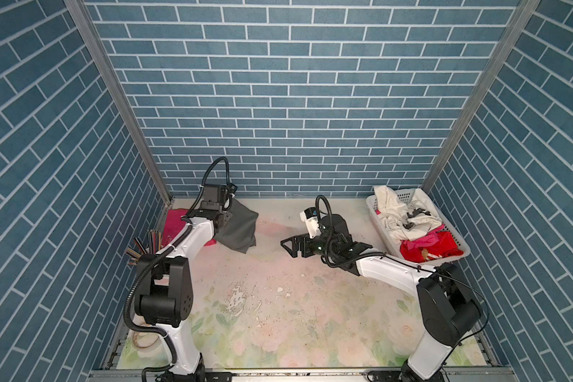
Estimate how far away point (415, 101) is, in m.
0.93
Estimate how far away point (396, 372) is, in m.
0.77
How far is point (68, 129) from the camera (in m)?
0.69
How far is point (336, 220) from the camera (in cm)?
70.6
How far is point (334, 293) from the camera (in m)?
0.94
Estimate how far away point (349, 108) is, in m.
0.94
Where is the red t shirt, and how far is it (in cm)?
(446, 247), 95.6 cm
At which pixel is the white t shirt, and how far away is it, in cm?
(412, 220), 102.0 cm
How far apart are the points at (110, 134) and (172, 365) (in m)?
0.74
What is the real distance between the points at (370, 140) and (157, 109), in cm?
79.6
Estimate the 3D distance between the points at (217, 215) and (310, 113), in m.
0.52
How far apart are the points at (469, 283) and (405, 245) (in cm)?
25.0
